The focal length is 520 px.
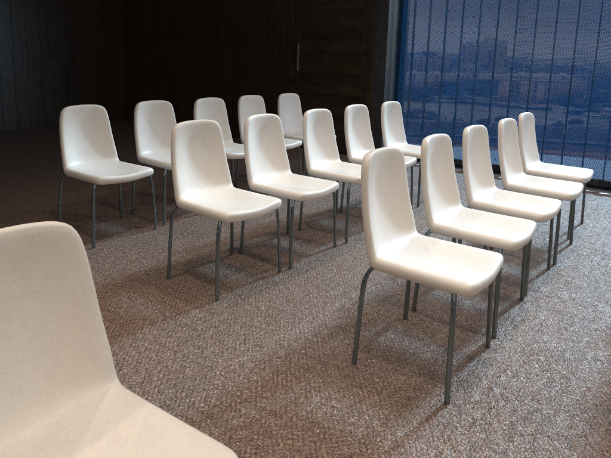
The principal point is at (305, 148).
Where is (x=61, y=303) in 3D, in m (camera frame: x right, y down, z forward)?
(-0.58, 0.37, 1.23)

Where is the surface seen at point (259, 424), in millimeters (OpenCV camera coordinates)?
(-163, 978, 1849)

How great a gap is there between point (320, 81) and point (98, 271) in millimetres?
4696

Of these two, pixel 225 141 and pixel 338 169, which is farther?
pixel 225 141

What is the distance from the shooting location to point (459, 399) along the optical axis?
6.64ft

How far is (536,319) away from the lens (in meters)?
2.67

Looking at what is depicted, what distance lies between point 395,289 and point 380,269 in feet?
2.98

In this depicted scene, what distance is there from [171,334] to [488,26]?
5.01 meters

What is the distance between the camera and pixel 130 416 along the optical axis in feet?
3.90

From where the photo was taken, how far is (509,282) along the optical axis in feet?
10.2

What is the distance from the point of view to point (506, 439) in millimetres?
1814

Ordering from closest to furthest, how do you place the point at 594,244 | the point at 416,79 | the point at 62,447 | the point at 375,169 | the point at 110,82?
the point at 62,447 → the point at 375,169 → the point at 594,244 → the point at 416,79 → the point at 110,82

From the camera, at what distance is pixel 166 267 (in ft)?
10.4

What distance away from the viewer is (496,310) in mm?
2465

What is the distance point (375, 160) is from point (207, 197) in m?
1.22

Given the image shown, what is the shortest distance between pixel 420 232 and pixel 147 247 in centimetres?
199

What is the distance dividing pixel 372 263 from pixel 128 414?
119 centimetres

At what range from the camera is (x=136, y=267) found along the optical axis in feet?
10.4

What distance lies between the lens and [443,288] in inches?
78.1

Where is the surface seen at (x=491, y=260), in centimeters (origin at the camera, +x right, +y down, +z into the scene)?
(78, 47, 220)

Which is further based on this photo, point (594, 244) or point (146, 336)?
point (594, 244)

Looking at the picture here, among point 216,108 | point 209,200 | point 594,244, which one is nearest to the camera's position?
point 209,200

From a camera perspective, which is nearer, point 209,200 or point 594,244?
point 209,200
